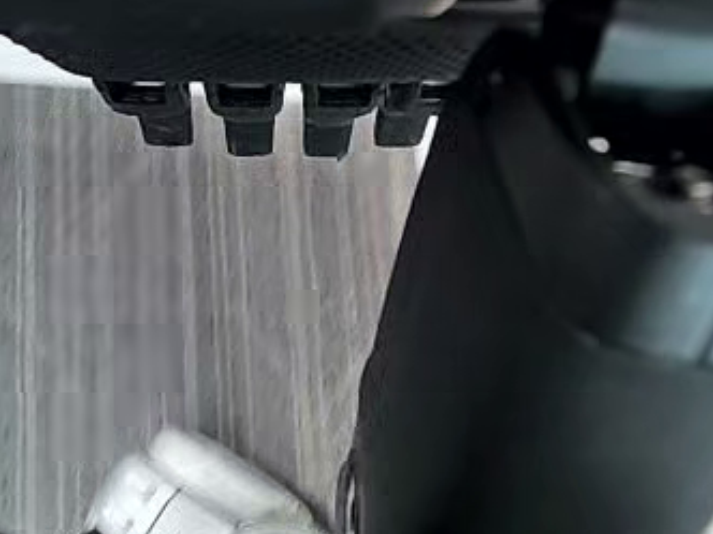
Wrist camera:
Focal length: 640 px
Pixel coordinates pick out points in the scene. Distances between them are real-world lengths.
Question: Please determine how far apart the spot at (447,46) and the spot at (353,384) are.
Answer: 646 millimeters

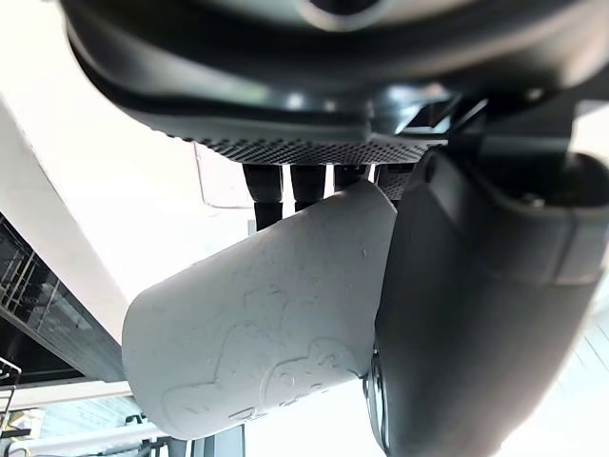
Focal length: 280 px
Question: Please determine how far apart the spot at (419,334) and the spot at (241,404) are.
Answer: 61 millimeters

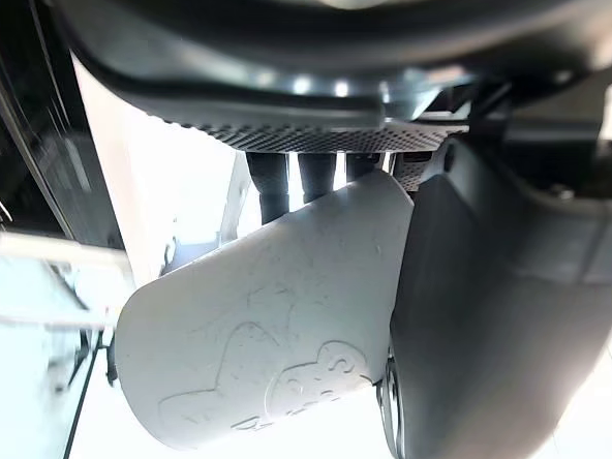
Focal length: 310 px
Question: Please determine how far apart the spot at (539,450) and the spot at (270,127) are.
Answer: 83 millimeters

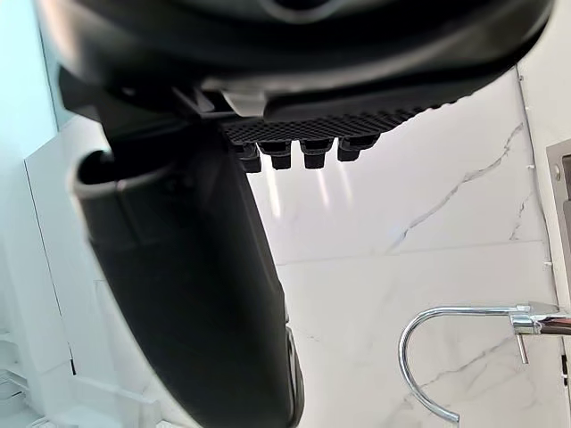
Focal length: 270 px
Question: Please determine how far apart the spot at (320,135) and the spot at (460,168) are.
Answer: 656 millimeters

